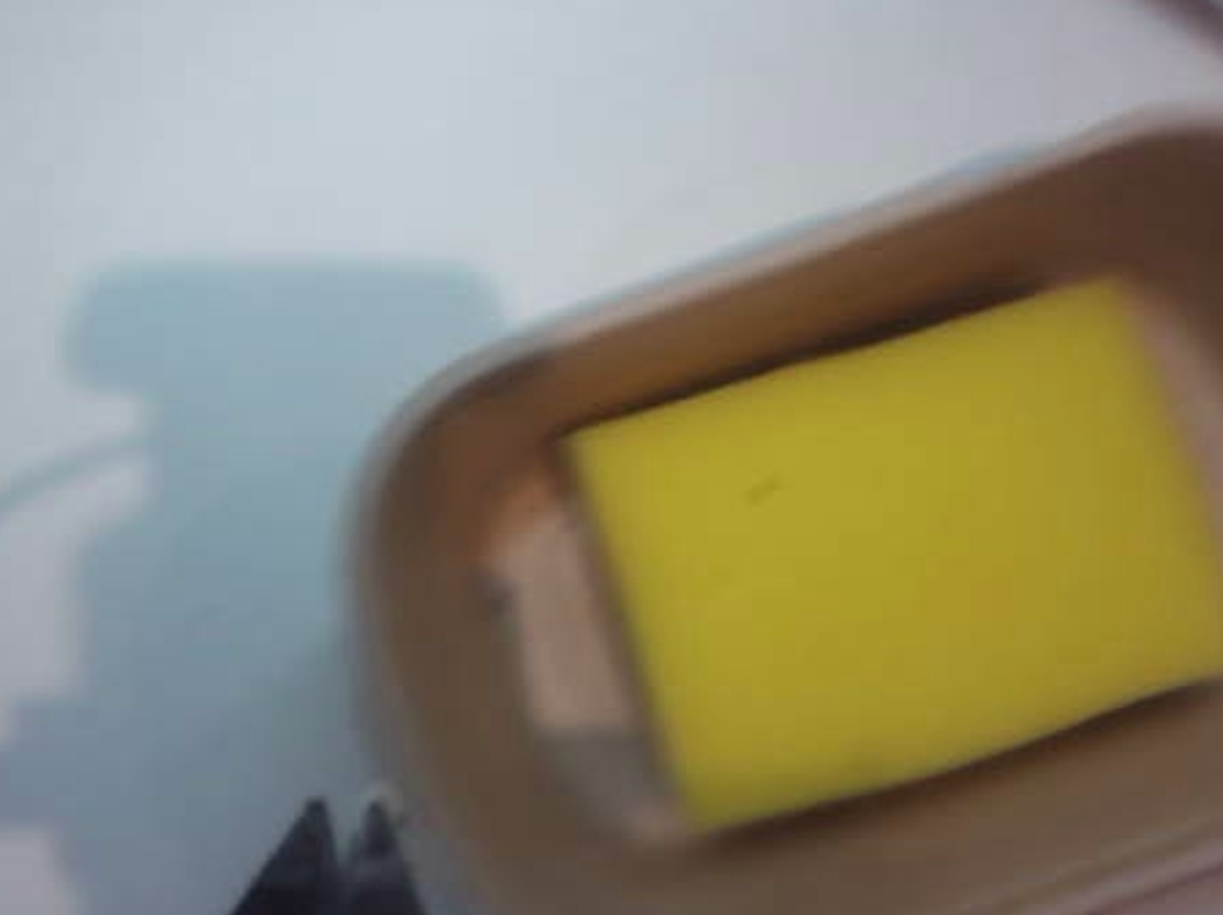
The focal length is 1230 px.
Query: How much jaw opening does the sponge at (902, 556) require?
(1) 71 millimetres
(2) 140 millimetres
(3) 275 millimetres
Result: 1
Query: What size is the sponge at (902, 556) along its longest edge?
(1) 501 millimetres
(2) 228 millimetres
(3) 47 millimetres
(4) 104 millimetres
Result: 4
